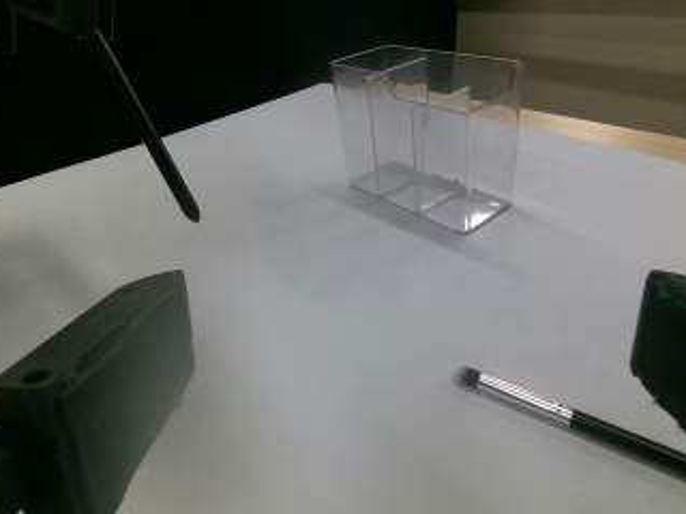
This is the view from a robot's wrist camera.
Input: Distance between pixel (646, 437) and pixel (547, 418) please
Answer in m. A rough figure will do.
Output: ~0.04 meters
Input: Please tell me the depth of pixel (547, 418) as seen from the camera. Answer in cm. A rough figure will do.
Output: ~19 centimeters
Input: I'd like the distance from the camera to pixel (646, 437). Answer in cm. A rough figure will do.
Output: ~17 centimeters
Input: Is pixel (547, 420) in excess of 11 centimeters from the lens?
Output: yes
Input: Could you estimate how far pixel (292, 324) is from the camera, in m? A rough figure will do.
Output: ~0.26 meters
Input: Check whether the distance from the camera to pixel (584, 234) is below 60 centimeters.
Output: yes
